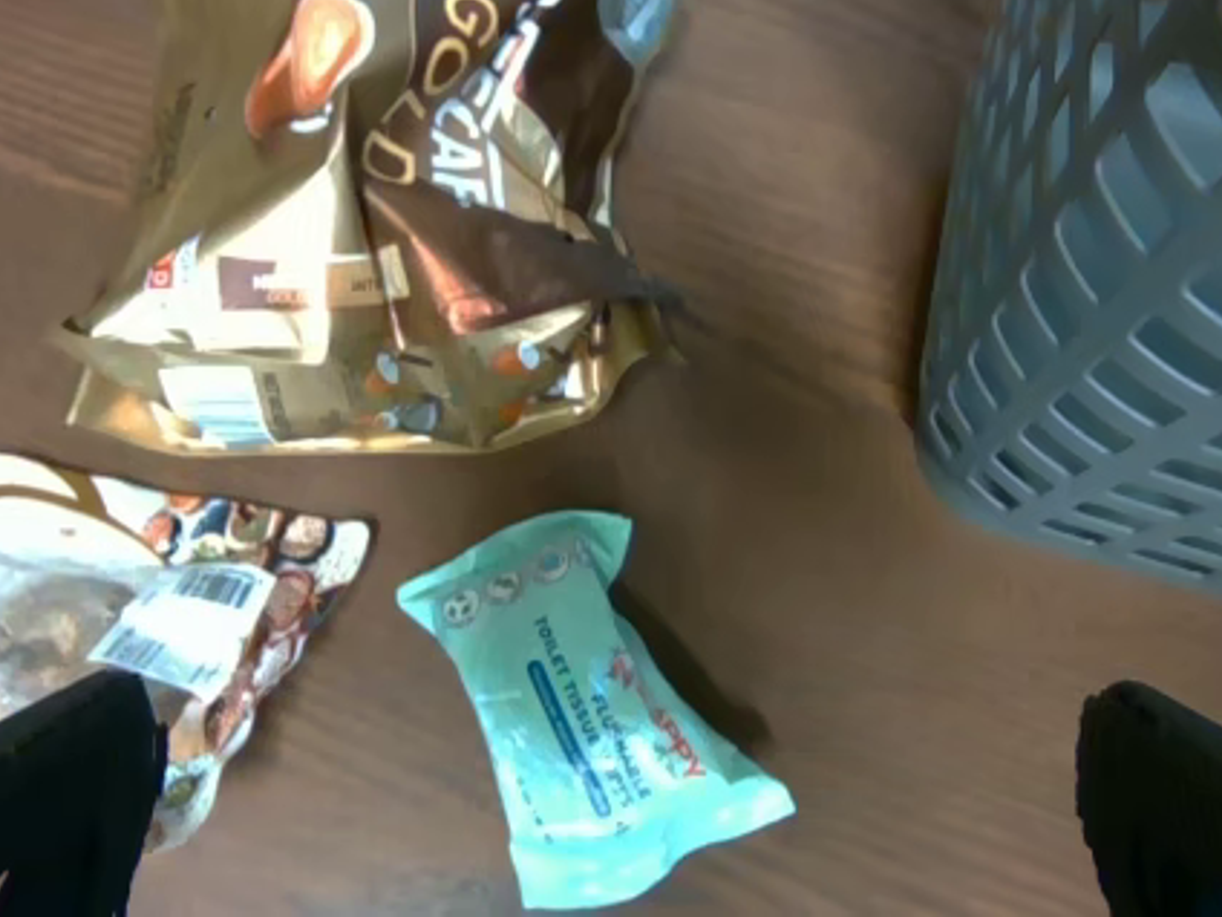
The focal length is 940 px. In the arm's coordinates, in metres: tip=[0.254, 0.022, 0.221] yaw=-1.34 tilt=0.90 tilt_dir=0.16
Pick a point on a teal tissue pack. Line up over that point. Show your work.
Teal tissue pack: pixel (589, 716)
Going straight down, the gripper lands at: (551, 801)
Offset right in the picture ≈ 0.011 m
Offset up in the picture ≈ 0.023 m
Picture right, in the arm's axes = (cos(yaw), sin(yaw)) = (cos(-1.34), sin(-1.34)) = (0.229, -0.973)
Picture up, in the arm's axes = (-sin(yaw), cos(yaw)) = (0.973, 0.229)
Move = offset right · picture right + offset up · picture up = 0.011 · (0.229, -0.973) + 0.023 · (0.973, 0.229) = (0.025, -0.005) m
New position = tip + move = (0.254, 0.022) + (0.025, -0.005) = (0.279, 0.017) m
Distance to move = √(0.025² + (-0.005)²) = 0.025 m
Already lined up (within 0.02 m)? 0.025 ≥ 0.02, so no
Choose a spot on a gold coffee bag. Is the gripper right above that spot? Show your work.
Gold coffee bag: pixel (384, 168)
Going straight down, the gripper lands at: (551, 801)
Offset right in the picture ≈ -0.064 m
Offset up in the picture ≈ 0.188 m
Picture right, in the arm's axes = (cos(yaw), sin(yaw)) = (cos(-1.34), sin(-1.34)) = (0.229, -0.973)
Picture up, in the arm's axes = (-sin(yaw), cos(yaw)) = (0.973, 0.229)
Move = offset right · picture right + offset up · picture up = -0.064 · (0.229, -0.973) + 0.188 · (0.973, 0.229) = (0.168, 0.105) m
New position = tip + move = (0.254, 0.022) + (0.168, 0.105) = (0.422, 0.127) m
Distance to move = √(0.168² + 0.105²) = 0.198 m
Lined up (within 0.02 m)? 0.198 ≥ 0.02, so no
